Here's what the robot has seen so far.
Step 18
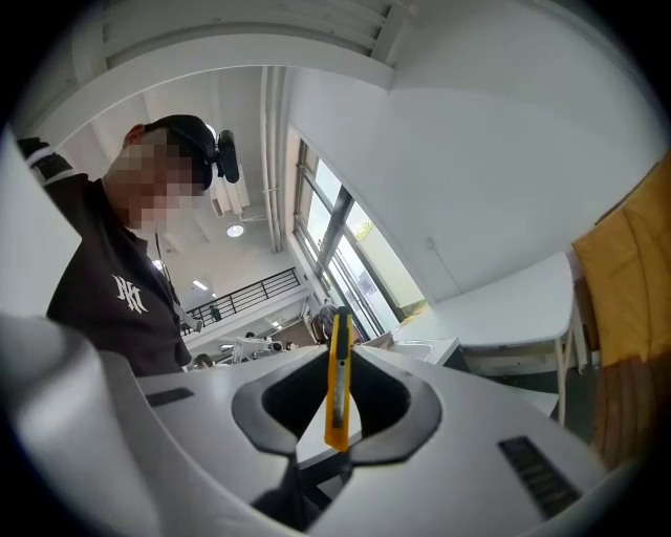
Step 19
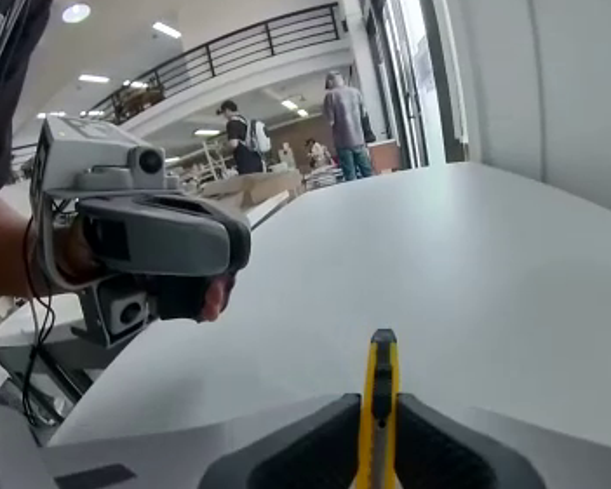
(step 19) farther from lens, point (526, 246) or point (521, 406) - Point (526, 246)
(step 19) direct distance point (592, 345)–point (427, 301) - 0.4 feet
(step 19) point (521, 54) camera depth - 1.4 feet
